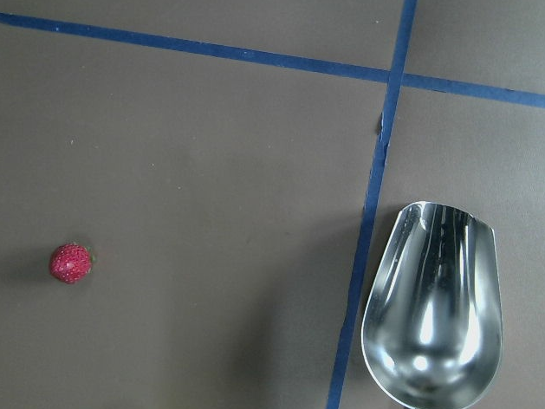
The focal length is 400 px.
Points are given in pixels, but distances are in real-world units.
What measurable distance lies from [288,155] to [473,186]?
14.7cm

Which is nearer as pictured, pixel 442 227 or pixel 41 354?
pixel 442 227

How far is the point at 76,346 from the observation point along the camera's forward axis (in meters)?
0.342

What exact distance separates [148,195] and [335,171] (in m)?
0.156

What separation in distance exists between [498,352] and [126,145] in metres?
0.323

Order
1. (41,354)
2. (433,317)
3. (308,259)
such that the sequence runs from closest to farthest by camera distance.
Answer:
(433,317) < (308,259) < (41,354)

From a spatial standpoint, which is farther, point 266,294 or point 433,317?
point 266,294

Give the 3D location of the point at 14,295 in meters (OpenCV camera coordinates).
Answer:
(-0.223, 0.079, 0.346)

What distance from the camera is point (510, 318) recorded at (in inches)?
12.27

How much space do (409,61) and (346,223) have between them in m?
0.137

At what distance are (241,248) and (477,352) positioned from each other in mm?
190

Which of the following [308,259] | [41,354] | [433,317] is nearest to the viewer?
[433,317]

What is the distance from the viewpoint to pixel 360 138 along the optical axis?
1.044 ft

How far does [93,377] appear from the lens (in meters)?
0.341

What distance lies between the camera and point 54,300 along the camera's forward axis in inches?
13.50

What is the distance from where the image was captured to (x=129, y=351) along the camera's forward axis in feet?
1.109

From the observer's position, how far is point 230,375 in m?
0.331

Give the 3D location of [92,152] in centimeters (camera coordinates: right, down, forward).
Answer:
(-15.2, -4.3, 33.8)

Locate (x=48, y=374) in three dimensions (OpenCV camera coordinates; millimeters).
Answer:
(-193, 147, 345)

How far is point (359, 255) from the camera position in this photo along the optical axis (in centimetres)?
32.0

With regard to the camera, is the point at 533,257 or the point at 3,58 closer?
the point at 533,257

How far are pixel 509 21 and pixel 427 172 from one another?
13.2cm

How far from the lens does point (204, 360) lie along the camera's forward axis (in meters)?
0.333
